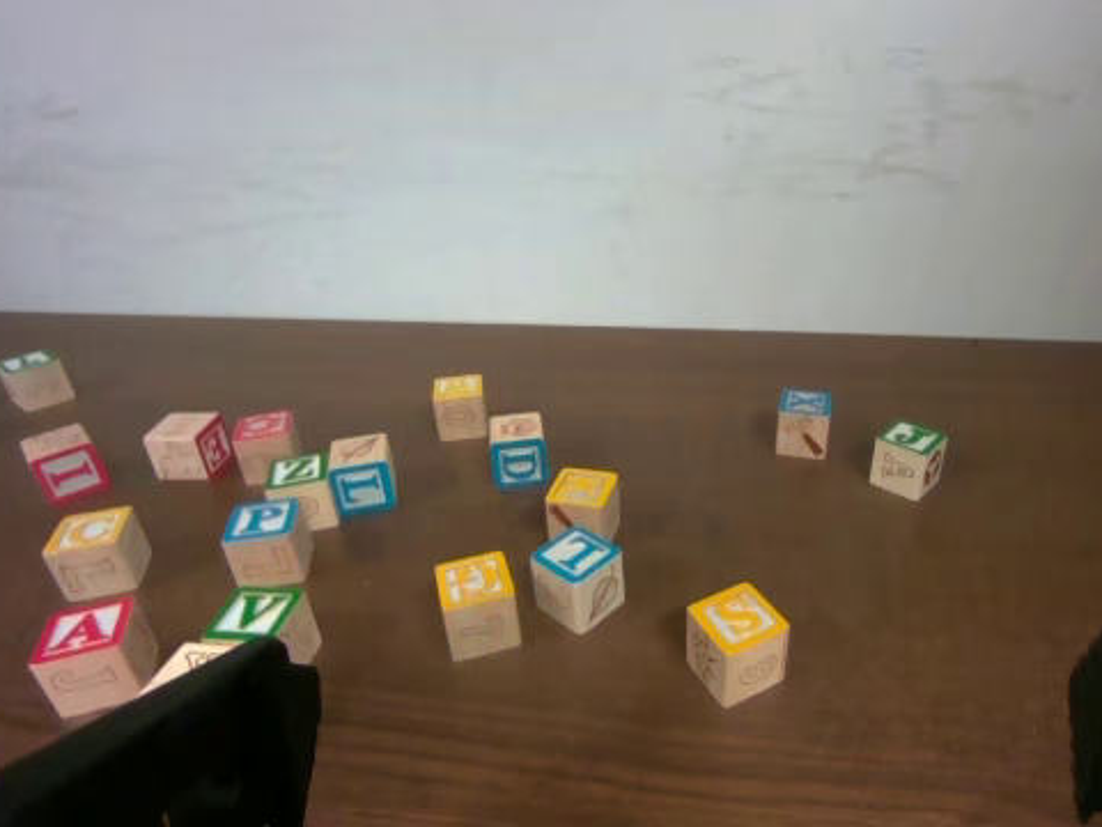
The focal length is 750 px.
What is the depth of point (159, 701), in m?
0.071
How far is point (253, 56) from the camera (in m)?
0.564
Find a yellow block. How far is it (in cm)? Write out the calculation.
Position in the image: (740, 619)
Edge pixels: (707, 631), (771, 605)
Apparent size = sqrt((771 - 707)^2 + (631 - 605)^2) = 69 px
Physical size ≈ 2.9 cm
Distance = focal length * physical size / apparent size = 750 * 2.9 / 69 = 31.5 cm
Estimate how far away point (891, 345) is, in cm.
61.5
